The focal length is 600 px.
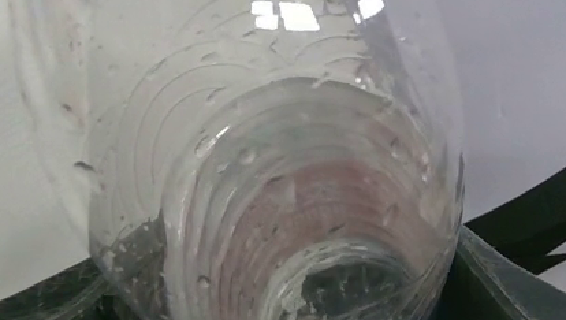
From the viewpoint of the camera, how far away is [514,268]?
0.318 feet

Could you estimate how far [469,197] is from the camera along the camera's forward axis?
77.8 centimetres

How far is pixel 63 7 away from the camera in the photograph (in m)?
0.349

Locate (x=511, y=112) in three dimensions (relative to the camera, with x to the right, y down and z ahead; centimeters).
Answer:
(27.3, -5.6, 68.5)

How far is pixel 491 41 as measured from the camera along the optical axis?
64.8cm

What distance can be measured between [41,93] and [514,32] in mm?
493

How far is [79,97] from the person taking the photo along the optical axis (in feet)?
1.156

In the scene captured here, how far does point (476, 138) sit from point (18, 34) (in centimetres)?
54.6

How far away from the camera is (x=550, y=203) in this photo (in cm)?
23.1

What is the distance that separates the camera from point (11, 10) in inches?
13.67

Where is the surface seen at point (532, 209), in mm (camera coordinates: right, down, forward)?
(103, 21, 236)

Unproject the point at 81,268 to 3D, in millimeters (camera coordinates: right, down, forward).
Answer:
(-34, 19, 105)

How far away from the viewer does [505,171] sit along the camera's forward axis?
0.734m

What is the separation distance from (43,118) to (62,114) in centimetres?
1.2

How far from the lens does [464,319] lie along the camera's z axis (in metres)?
0.110

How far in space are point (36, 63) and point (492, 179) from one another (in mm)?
580
